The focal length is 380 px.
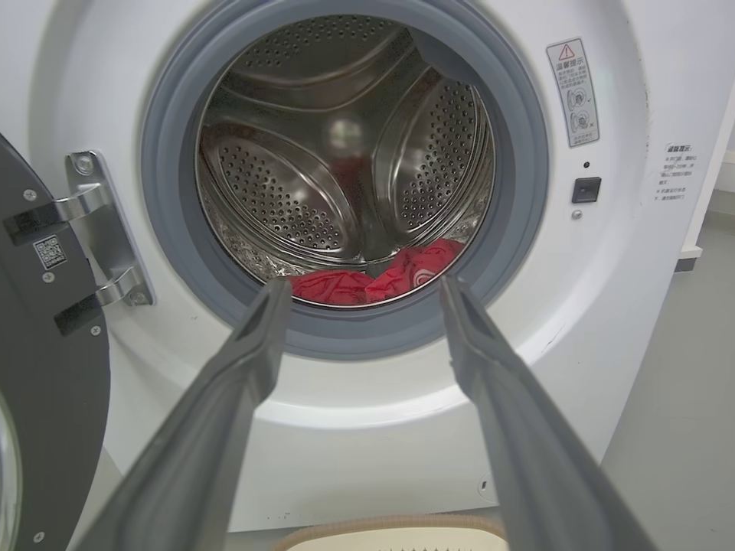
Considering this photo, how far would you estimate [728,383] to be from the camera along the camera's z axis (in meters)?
0.702

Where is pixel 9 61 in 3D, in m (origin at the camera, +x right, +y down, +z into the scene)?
(-0.244, -0.146, 0.244)

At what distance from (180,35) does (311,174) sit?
1.402 ft

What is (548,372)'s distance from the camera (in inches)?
15.98

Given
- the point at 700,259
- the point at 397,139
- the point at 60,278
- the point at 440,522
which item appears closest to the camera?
the point at 60,278

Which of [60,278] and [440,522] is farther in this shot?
[440,522]

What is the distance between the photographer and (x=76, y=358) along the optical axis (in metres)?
0.289

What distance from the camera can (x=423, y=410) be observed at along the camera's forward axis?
1.416ft

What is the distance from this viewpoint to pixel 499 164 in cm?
34.3

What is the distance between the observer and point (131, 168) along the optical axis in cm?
30.2

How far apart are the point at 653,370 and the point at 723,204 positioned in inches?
38.67

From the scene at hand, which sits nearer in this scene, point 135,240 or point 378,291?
point 135,240

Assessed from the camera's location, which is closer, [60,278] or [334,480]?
[60,278]

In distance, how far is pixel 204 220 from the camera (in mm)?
371

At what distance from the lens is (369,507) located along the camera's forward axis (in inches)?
20.57

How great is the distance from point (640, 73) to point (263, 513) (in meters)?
0.632

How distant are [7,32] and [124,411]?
34.8cm

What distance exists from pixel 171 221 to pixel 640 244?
0.414 meters

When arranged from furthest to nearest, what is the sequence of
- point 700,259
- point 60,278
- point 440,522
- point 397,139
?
point 700,259 → point 397,139 → point 440,522 → point 60,278

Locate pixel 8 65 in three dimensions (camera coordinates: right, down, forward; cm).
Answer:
(-24.6, -14.4, 24.6)

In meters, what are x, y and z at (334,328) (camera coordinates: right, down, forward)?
(-0.037, 0.058, 0.415)

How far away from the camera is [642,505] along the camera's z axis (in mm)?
522

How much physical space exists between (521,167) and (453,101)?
1.311 feet
